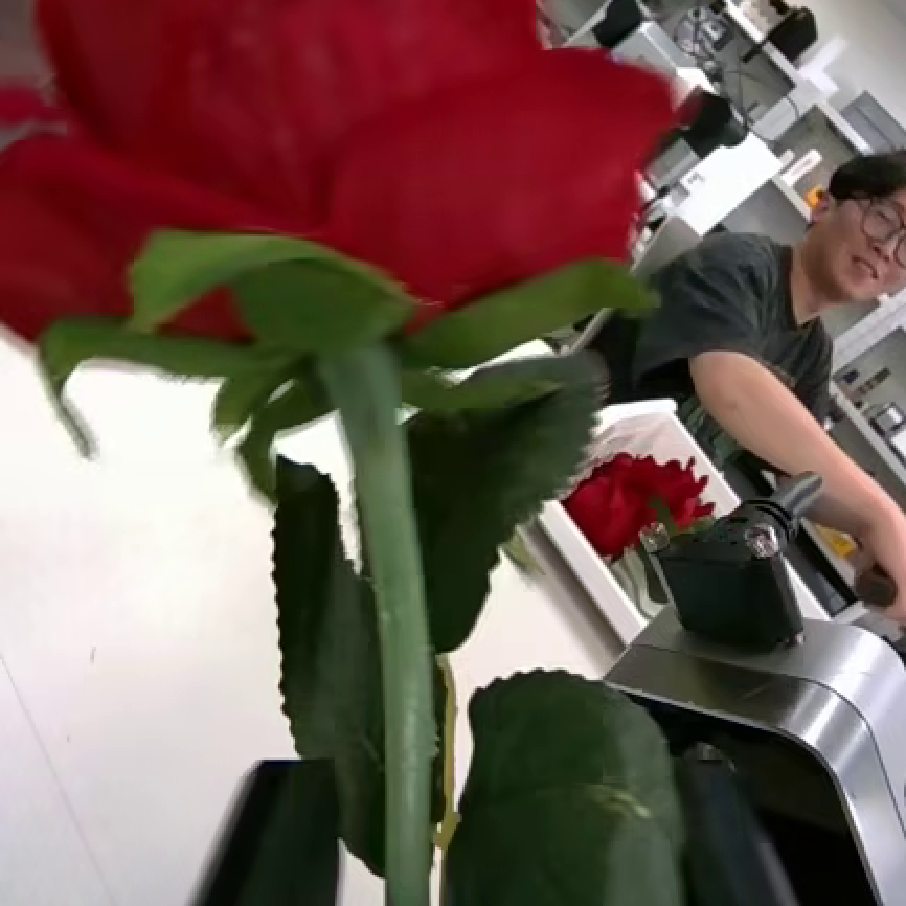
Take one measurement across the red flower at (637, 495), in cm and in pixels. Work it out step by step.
Real size ~ 7.4 cm
Edge pixels: (620, 454), (649, 525)
Size in the image = sqrt((649 - 620)**2 + (525 - 454)**2) = 77 px
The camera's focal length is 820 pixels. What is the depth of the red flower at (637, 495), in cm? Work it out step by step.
Distance = focal length * real size / size in the image = 820 * 7.4 / 77 = 78.8 cm
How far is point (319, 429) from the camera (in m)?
0.563
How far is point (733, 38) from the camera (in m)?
5.477
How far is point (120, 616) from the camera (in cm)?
35.2
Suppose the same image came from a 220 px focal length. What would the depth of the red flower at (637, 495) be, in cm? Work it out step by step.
Distance = focal length * real size / size in the image = 220 * 7.4 / 77 = 21.1 cm
